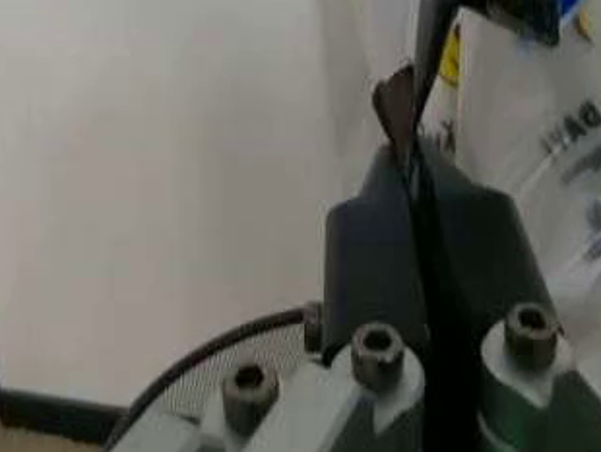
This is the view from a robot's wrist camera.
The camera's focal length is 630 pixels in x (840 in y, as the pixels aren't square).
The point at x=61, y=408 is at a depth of 92.9 centimeters.
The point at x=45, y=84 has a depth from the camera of 78.0 centimeters.
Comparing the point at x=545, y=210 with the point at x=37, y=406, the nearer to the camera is the point at x=545, y=210.
